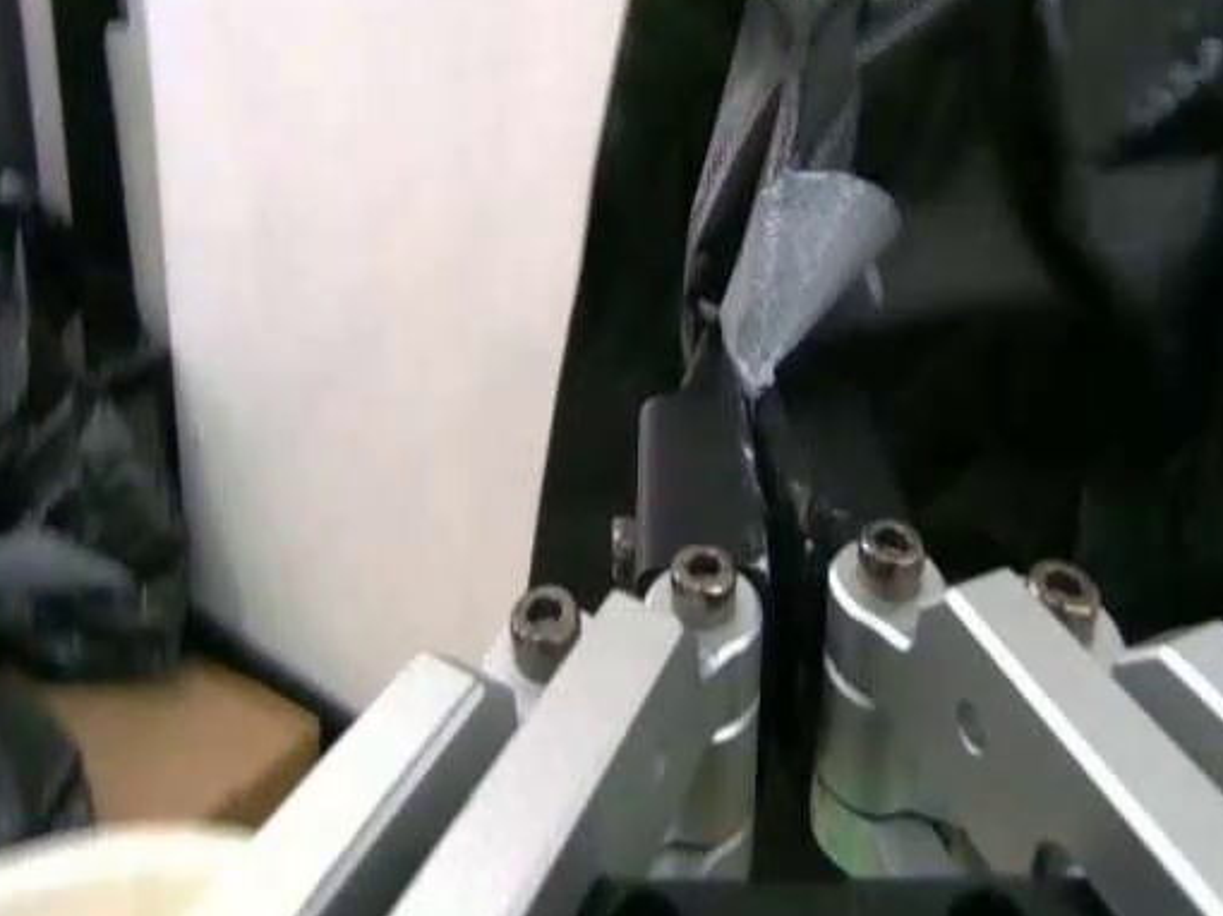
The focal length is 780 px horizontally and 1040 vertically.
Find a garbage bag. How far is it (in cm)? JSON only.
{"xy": [32, 473], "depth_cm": 68.4}
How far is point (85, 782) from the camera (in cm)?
54.9
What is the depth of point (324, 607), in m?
0.713
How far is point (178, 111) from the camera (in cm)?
73.5
